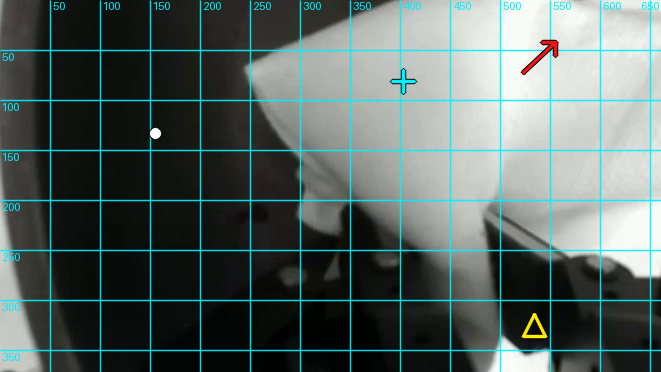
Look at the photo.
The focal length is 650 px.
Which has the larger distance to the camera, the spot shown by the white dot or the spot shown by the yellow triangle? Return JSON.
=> {"value": "spot shown by the white dot"}
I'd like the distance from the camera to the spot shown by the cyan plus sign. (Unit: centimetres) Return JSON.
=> {"value_cm": 15.1}
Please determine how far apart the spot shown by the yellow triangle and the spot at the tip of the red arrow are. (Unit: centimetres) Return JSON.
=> {"value_cm": 7.7}
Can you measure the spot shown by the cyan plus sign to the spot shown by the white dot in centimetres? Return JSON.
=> {"value_cm": 6.5}
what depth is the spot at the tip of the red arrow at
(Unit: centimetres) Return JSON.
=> {"value_cm": 15.9}
